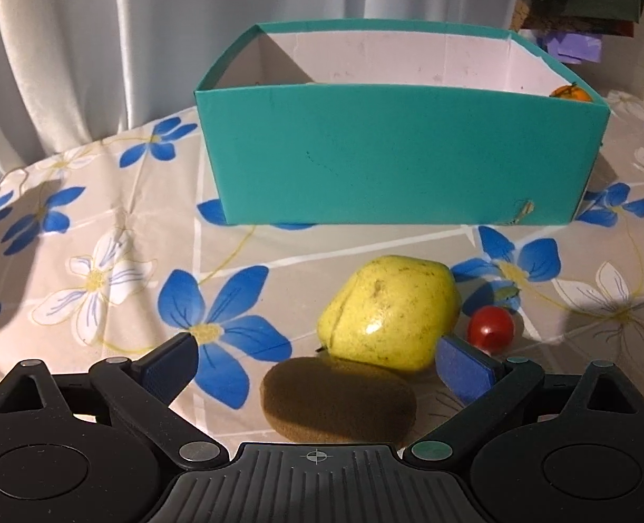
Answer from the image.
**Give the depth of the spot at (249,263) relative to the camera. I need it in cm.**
About 26.8 cm

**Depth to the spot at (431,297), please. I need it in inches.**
About 6.9 in

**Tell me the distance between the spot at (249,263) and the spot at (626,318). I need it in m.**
About 0.272 m

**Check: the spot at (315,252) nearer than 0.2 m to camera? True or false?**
False

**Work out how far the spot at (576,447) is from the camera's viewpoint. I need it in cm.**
About 5.6 cm

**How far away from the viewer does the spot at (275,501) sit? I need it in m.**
About 0.051 m

